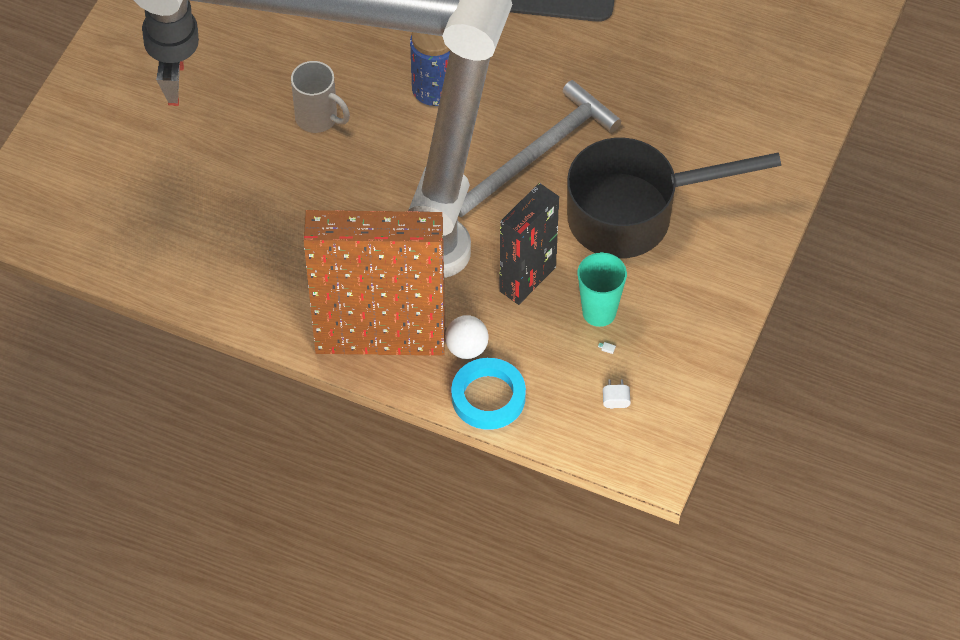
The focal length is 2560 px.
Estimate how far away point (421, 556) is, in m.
4.766
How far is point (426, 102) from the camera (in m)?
4.194
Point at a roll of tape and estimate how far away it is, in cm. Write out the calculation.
Location: (484, 370)
Endpoints: (452, 394), (525, 394)
Size in the image = 525 - 452 = 73 px
Physical size ≈ 11.1 cm
Depth = focal length · physical size / size in the image = 2560 · 11.1 / 73 = 389.3 cm
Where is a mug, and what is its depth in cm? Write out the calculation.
Location: (316, 97)
Endpoints: (304, 63), (327, 129)
Size in the image = √((327 - 304)² + (129 - 63)²) = 70 px
Physical size ≈ 11.4 cm
Depth = focal length · physical size / size in the image = 2560 · 11.4 / 70 = 416.9 cm
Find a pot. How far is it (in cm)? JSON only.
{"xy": [633, 193], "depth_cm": 410.7}
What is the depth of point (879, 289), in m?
5.080
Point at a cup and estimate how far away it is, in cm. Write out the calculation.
Location: (601, 287)
Endpoints: (602, 253), (602, 326)
Size in the image = 326 - 253 = 73 px
Physical size ≈ 11.7 cm
Depth = focal length · physical size / size in the image = 2560 · 11.7 / 73 = 410.3 cm
